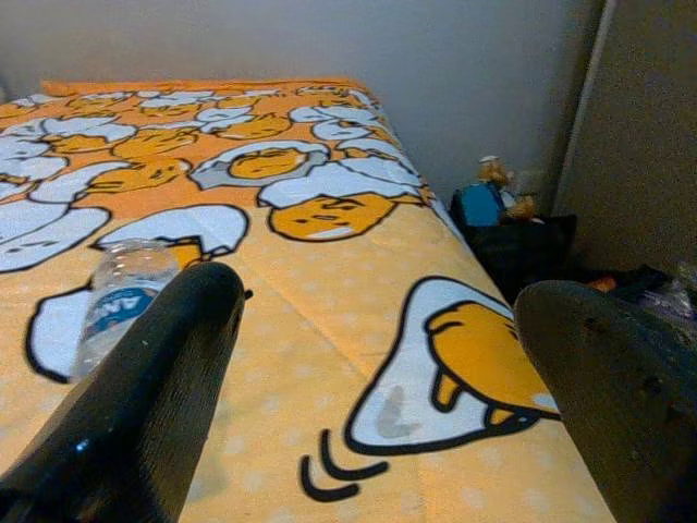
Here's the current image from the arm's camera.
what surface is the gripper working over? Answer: A bed with a cartoon-print sheet on it.
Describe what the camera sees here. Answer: Two dark gripper fingers reach over a bed covered in an orange and yellow sheet printed with cartoon eggs. A clear plastic bottle with a blue label is on the left, partly behind the left finger. Past the right edge of the bed there's a dark bag and some clutter against a pale wall.
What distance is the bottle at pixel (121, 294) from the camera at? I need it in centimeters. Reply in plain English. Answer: Along the camera's viewing axis, the bottle at pixel (121, 294) is 26.3 cm out.
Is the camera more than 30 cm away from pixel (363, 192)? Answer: Yes.
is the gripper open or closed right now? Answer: It's open, with a wide gap between the two fingers.
